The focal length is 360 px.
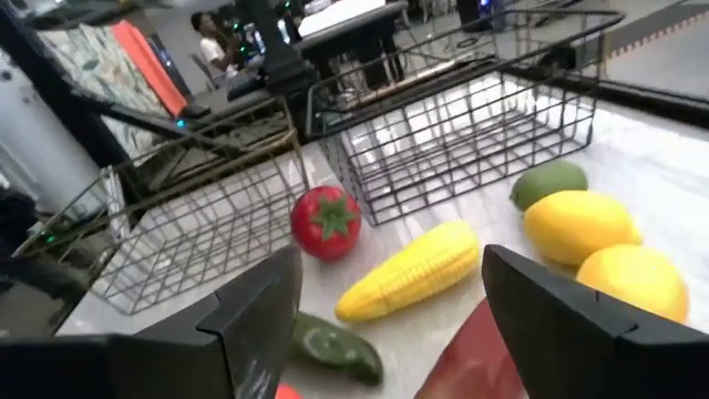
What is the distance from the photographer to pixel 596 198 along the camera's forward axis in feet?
0.785

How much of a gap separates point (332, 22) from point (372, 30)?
114 millimetres

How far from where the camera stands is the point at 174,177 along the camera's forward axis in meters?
0.729

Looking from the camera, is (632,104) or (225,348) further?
(632,104)

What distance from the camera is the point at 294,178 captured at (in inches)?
22.82

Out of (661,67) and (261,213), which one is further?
(661,67)

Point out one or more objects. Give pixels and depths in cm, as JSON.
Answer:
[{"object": "red tomato", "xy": [327, 222], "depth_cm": 33.2}]

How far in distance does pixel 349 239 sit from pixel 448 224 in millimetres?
99

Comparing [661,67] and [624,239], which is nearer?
[624,239]

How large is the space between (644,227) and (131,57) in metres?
4.605

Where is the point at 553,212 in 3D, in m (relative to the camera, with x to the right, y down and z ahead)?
(0.135, 0.006, 0.248)

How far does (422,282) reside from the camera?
0.861 feet

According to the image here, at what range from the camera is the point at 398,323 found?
273mm

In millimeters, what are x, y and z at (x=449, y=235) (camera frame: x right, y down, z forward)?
(68, 24, 271)

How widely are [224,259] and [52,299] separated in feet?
0.989

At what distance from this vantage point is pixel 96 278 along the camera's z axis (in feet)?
1.731

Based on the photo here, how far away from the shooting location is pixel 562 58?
550 millimetres

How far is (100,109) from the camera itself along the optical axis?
59.2cm
